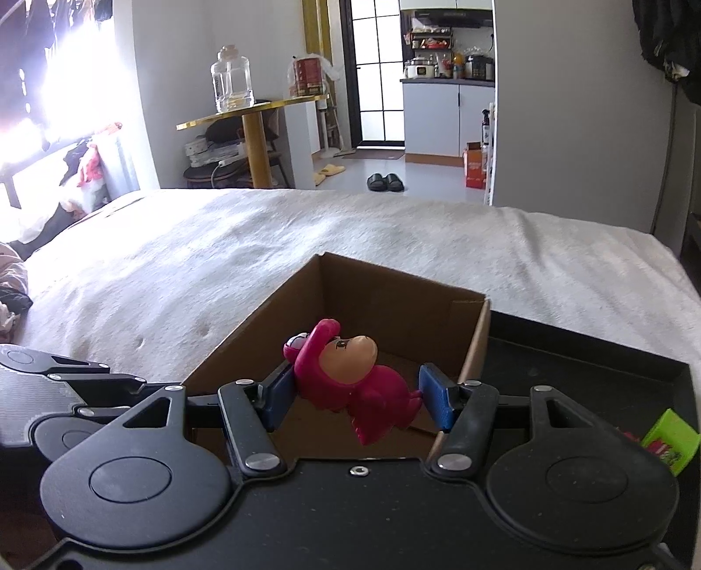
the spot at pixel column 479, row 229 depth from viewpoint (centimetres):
52.3
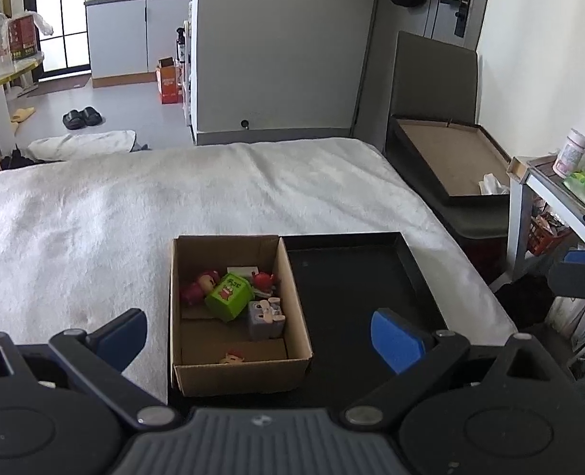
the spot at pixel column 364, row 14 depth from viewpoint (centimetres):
146.4
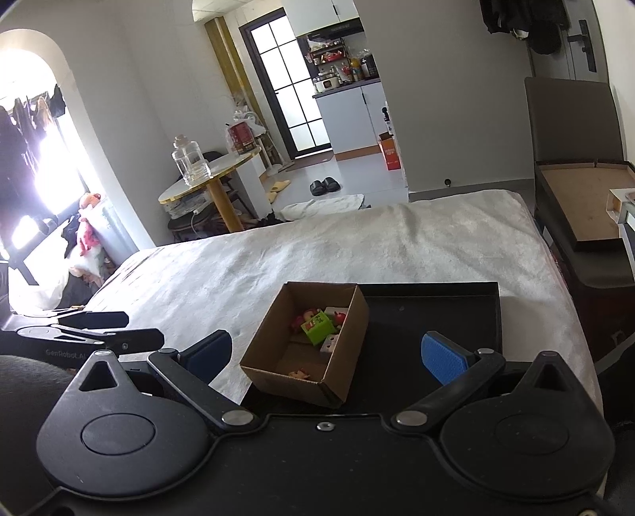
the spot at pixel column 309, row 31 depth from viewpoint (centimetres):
212.9
